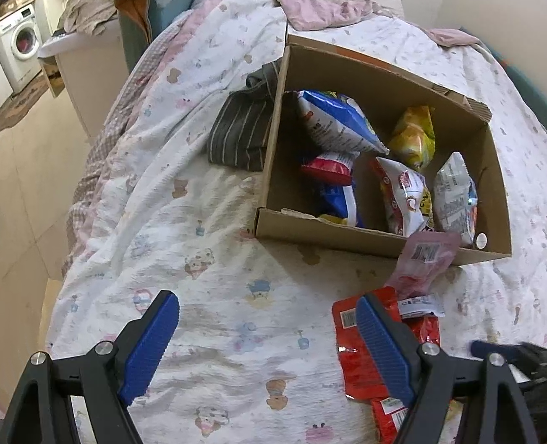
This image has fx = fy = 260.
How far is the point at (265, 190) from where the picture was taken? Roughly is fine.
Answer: The depth is 18 cm.
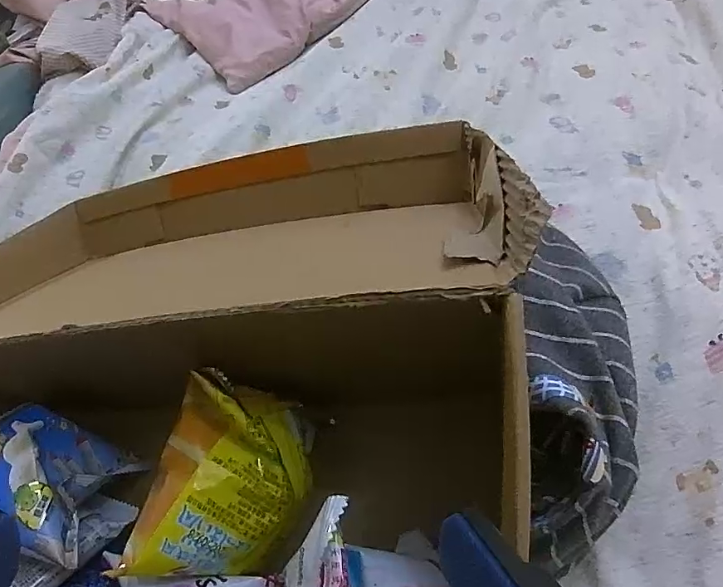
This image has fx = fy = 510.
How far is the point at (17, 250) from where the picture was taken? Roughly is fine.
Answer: The depth is 28 cm.
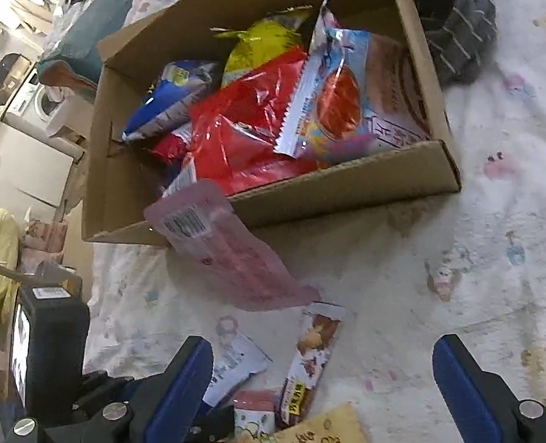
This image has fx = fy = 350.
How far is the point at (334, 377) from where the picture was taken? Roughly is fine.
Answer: The depth is 19 cm.
